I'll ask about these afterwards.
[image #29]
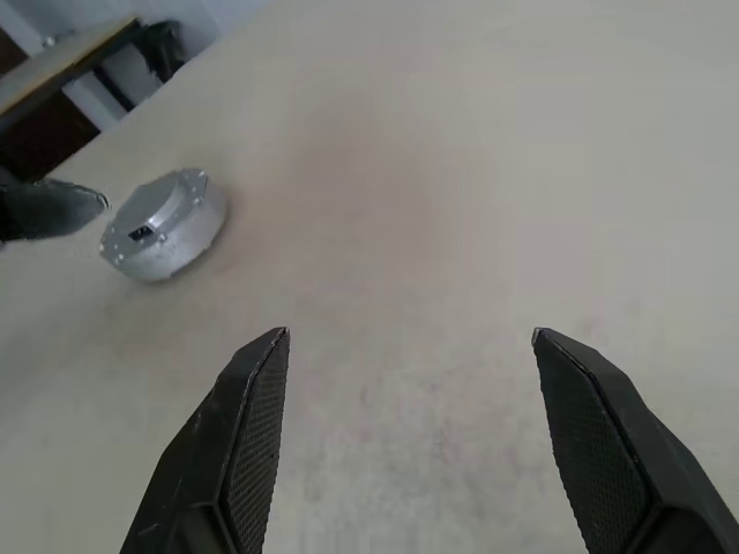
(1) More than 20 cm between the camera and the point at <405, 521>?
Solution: No.
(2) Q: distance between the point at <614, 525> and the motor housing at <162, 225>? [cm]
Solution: 28.4 cm.
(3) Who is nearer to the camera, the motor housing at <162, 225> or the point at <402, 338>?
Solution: The point at <402, 338>.
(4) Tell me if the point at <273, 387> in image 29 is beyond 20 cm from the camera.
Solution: No.
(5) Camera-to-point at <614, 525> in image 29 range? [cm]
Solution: 7.0 cm.
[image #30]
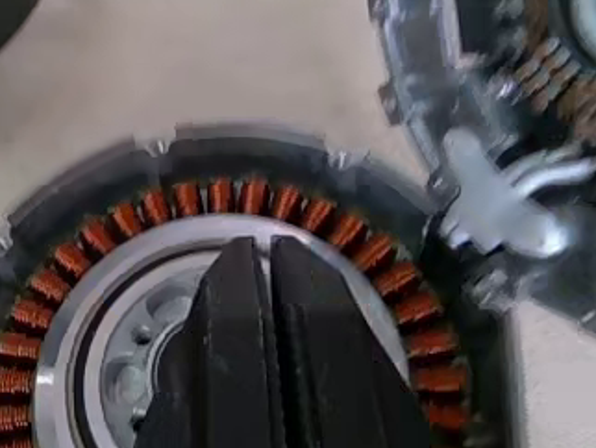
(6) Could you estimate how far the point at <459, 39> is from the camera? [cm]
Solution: 11.0 cm.
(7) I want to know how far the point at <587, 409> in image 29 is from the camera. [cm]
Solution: 7.8 cm.
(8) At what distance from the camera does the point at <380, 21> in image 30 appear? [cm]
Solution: 12.0 cm.
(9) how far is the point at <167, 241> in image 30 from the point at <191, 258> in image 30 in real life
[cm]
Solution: 0.5 cm.
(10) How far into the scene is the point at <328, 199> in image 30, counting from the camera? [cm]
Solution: 13.4 cm.
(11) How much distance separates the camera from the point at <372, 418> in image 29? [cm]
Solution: 18.3 cm.
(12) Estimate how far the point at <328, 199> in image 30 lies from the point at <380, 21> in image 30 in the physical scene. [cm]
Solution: 3.3 cm.
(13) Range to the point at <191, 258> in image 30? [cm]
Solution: 12.3 cm.
